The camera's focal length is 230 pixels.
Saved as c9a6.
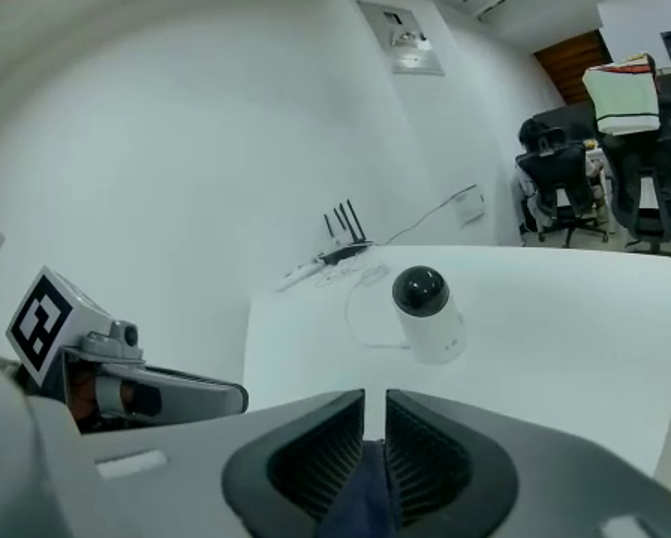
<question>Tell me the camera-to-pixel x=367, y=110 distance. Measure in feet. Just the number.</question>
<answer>3.7</answer>
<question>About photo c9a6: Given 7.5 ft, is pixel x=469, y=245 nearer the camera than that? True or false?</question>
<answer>true</answer>
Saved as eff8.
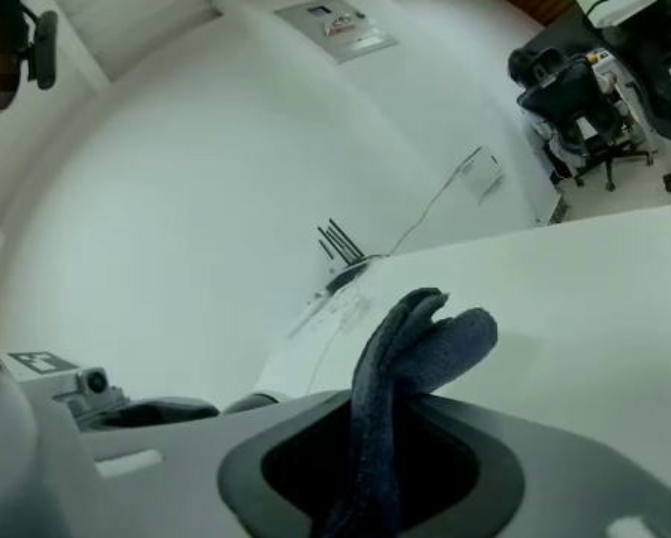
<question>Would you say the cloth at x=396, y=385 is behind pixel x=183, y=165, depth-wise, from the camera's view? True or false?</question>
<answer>false</answer>
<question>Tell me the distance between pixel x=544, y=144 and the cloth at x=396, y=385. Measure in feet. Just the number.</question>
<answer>8.1</answer>
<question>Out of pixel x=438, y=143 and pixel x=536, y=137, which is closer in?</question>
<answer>pixel x=438, y=143</answer>
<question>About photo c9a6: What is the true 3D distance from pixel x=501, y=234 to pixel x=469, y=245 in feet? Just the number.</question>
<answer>1.3</answer>
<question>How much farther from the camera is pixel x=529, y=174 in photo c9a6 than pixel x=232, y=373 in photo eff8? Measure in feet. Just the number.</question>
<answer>0.9</answer>
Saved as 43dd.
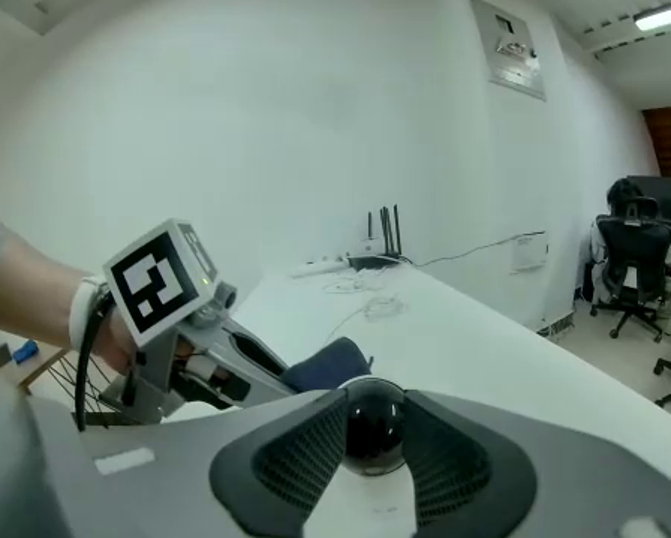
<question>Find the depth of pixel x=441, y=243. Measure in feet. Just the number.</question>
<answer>3.1</answer>
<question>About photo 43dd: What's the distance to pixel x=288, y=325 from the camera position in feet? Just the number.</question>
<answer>1.7</answer>
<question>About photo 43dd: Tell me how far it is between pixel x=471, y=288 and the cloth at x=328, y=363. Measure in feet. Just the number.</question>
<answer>3.3</answer>
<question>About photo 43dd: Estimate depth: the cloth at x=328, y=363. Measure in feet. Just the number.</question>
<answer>0.7</answer>
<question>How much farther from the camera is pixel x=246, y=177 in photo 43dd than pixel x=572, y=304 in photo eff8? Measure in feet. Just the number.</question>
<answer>2.8</answer>
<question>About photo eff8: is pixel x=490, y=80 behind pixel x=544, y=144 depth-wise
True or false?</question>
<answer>false</answer>
